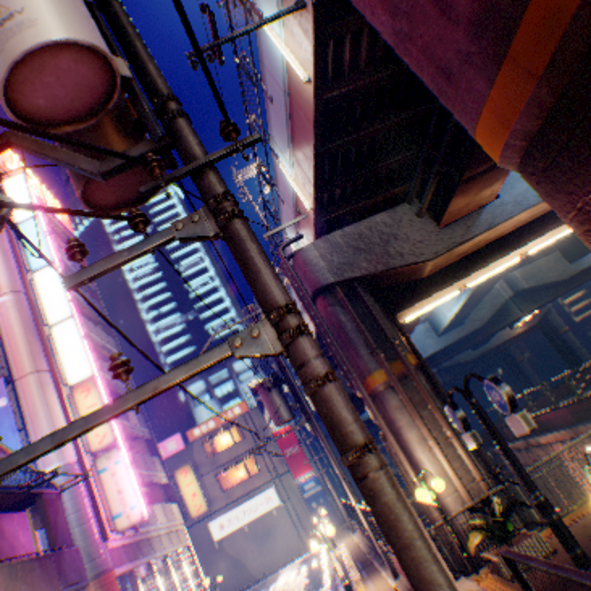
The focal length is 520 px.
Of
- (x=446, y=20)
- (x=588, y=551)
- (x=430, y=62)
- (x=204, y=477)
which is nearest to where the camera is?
(x=446, y=20)

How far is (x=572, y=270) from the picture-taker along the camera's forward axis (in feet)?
127

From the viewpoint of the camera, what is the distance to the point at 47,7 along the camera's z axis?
10.00 ft

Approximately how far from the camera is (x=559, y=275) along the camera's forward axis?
38.6 metres

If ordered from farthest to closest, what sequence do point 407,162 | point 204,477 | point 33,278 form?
1. point 204,477
2. point 33,278
3. point 407,162

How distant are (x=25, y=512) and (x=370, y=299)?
13.9m

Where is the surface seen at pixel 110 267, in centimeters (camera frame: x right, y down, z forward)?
(-128, -21, 346)

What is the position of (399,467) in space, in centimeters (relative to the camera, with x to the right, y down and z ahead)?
(292, 481, 1576)

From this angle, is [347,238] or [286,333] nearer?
[286,333]

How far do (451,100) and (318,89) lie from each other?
5659 millimetres

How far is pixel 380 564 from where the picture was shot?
2066cm

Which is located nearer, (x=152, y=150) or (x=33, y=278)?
(x=152, y=150)

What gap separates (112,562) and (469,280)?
59.5 feet

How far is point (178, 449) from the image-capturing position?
154 ft

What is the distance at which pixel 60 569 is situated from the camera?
1620cm

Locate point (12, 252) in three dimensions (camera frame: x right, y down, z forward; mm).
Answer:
(-15275, -2384, 26663)

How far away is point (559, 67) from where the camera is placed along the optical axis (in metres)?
3.41

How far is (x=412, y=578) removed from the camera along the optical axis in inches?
111

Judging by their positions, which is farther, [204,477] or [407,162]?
[204,477]

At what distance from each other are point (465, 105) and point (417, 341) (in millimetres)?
33799

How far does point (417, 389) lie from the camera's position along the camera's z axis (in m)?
14.9

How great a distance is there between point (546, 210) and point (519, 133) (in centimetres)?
1485

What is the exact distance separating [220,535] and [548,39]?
4701 cm
